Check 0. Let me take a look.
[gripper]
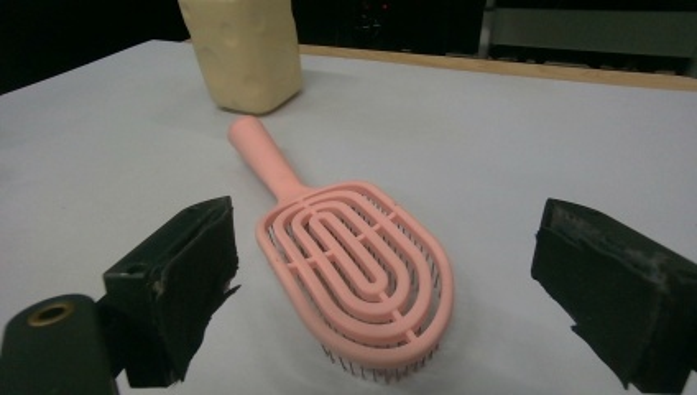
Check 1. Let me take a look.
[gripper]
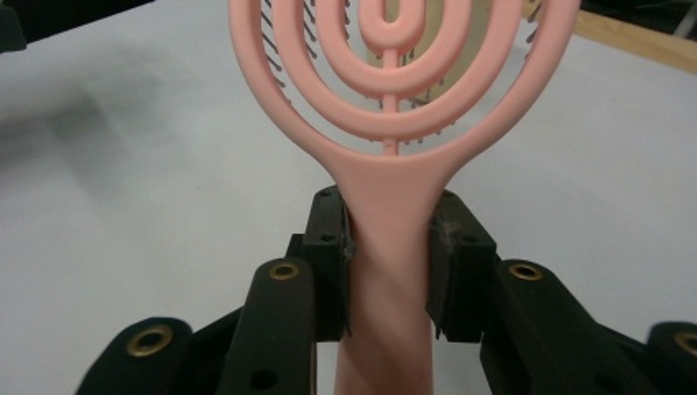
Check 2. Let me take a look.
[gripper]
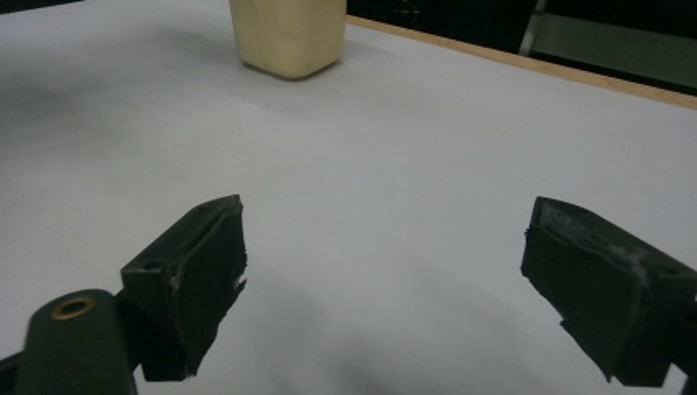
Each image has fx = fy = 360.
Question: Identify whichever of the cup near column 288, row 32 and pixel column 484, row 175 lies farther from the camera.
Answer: The cup near column 288, row 32

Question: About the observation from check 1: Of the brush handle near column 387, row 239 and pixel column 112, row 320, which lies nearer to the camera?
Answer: The brush handle near column 387, row 239

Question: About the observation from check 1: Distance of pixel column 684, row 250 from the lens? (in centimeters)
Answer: 19.4 centimetres

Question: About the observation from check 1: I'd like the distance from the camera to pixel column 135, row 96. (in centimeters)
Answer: 32.9 centimetres

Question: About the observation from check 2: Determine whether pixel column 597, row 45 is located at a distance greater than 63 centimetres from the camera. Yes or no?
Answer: Yes

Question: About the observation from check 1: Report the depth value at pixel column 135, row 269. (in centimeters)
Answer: 21.4 centimetres

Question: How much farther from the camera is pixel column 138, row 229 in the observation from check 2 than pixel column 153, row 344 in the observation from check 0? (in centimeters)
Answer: 12.1 centimetres

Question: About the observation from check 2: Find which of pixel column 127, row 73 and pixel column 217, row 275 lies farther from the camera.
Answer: Pixel column 127, row 73

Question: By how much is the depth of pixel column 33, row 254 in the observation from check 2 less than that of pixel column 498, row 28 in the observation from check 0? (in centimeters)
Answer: 138.1 centimetres

